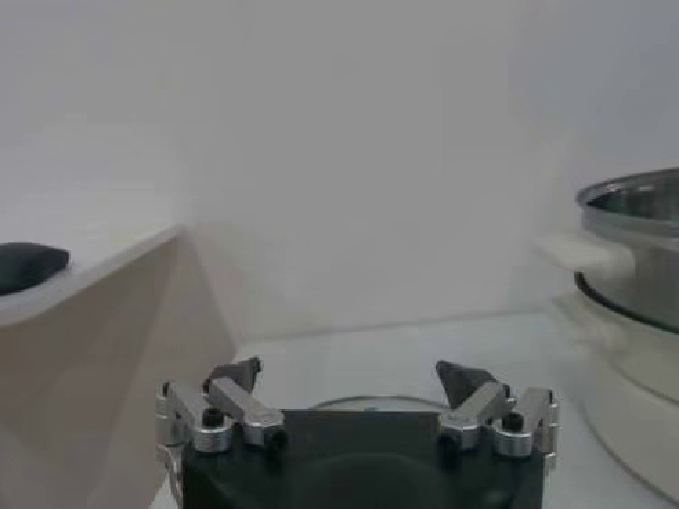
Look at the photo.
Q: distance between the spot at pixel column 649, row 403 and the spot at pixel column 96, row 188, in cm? 72.5 cm.
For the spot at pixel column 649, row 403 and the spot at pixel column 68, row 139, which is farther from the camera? The spot at pixel column 68, row 139.
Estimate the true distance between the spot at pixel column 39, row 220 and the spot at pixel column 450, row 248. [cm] 63.9 cm.
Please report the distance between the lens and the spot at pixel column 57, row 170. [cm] 67.9 cm.
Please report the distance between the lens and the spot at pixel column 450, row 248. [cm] 67.5 cm.
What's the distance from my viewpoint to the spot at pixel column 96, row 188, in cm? 68.4 cm.
